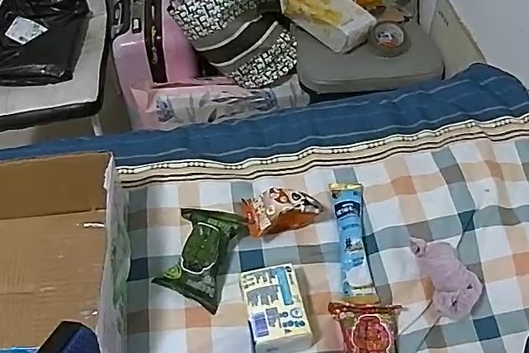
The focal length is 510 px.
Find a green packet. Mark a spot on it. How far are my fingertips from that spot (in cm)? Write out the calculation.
Where the fingertips would meet: pixel (315, 320), depth ≈ 12.9 cm
Green packet: pixel (198, 276), depth ≈ 55.8 cm
Forward = object depth - fingertip depth = 55.8 - 12.9 = 42.9 cm
Right of the fingertips ≈ -12.8 cm
Down from the fingertips ≈ 7.2 cm
Total distance = √(forward² + right² + down²) = √(42.9² + (-12.8)² + 7.2²) = 45.3 cm
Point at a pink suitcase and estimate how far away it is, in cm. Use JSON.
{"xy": [152, 52], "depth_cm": 128.8}
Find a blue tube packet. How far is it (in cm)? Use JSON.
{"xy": [349, 202], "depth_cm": 64.9}
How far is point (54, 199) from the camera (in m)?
0.607
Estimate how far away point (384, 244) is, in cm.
61.6
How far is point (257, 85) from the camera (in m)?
1.342
